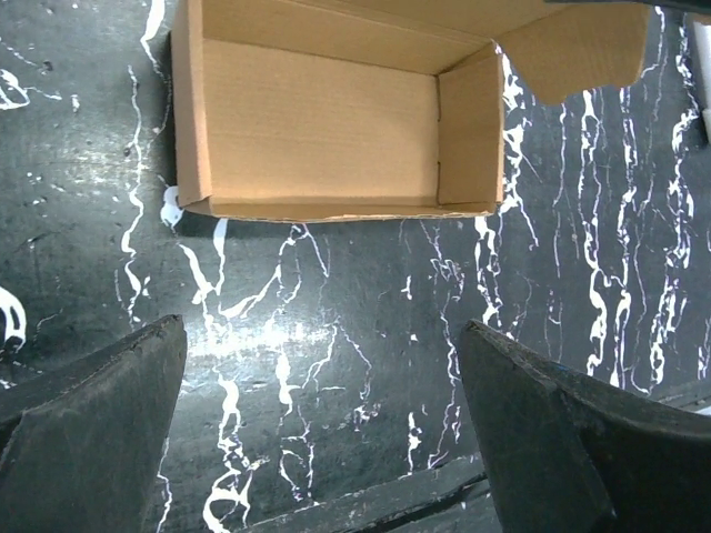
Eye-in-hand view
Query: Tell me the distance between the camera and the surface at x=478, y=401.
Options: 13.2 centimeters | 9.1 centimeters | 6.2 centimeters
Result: 13.2 centimeters
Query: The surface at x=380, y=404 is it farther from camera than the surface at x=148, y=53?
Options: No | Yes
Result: Yes
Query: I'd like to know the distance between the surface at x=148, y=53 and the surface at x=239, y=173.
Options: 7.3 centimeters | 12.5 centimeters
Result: 7.3 centimeters
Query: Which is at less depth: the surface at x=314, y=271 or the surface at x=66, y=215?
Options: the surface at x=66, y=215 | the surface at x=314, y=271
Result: the surface at x=66, y=215
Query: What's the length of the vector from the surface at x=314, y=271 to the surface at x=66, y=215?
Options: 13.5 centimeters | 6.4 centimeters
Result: 13.5 centimeters
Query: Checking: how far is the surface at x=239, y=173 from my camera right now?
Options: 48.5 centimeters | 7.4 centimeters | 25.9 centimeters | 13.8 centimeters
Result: 25.9 centimeters
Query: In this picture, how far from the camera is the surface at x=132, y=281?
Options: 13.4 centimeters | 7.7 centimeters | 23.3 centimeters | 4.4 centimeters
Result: 23.3 centimeters
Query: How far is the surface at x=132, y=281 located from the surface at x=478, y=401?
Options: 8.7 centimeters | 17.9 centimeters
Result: 17.9 centimeters
